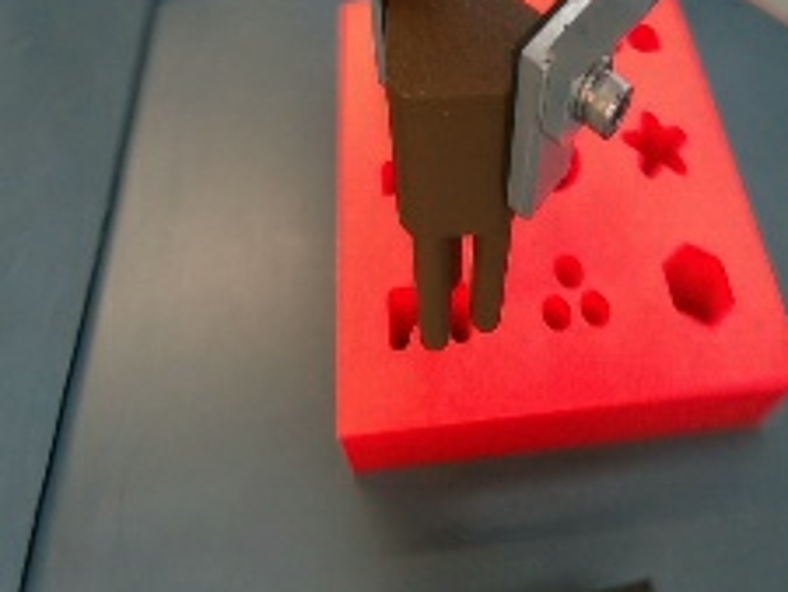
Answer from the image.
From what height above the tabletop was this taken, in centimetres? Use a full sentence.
The lens's height over the tabletop is 30.1 centimetres.
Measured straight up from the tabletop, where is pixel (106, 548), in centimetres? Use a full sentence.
Relative to the tabletop, the height of pixel (106, 548) is 0.0 centimetres.
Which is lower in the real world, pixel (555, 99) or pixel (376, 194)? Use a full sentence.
Of pixel (555, 99) and pixel (376, 194), pixel (376, 194) is lower.
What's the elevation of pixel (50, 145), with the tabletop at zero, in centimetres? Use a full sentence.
Relative to the tabletop, the height of pixel (50, 145) is 3.3 centimetres.
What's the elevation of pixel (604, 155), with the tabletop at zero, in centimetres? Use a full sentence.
Measured up from the tabletop, pixel (604, 155) is at 4.9 centimetres.
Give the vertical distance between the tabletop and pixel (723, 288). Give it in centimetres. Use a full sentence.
Pixel (723, 288) is 4.3 centimetres above the tabletop.
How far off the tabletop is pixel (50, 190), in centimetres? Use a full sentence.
Pixel (50, 190) is 2.8 centimetres above the tabletop.
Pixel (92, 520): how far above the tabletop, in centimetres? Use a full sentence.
Relative to the tabletop, the height of pixel (92, 520) is 0.0 centimetres.
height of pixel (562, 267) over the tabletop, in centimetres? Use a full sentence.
Measured up from the tabletop, pixel (562, 267) is at 4.2 centimetres.
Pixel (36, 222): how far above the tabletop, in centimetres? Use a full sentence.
Pixel (36, 222) is 3.0 centimetres above the tabletop.
